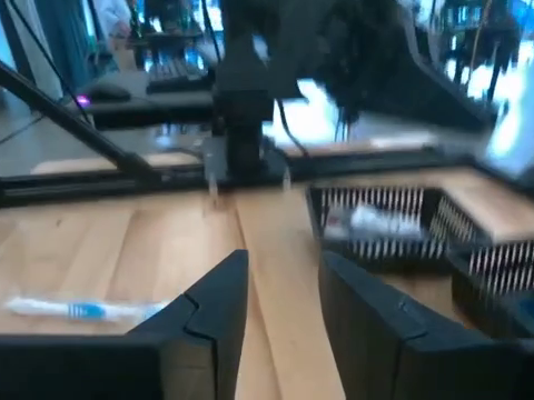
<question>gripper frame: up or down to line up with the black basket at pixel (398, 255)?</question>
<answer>down</answer>
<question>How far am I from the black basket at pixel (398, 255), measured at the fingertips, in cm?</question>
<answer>24.9</answer>
